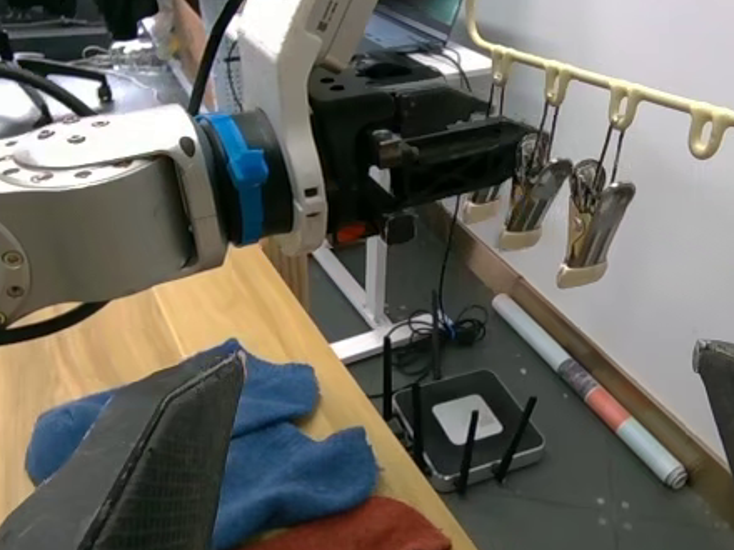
Report the depth value at the surface at (109,205). [millimeters] Roughly is fine. Leave out the unit.
Answer: 213
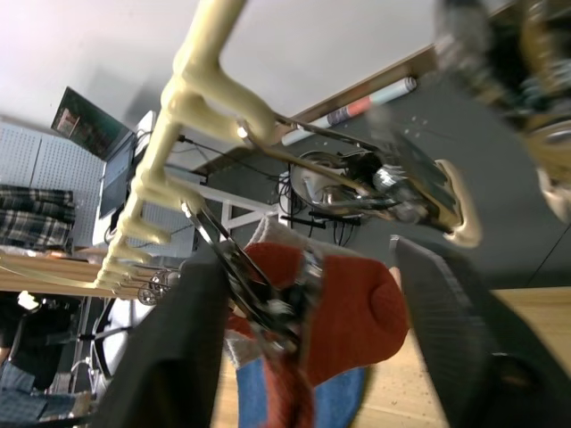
Report the depth value at the surface at (373,77). [millimeters] Roughly is fine. Leave out the unit.
Answer: 1070
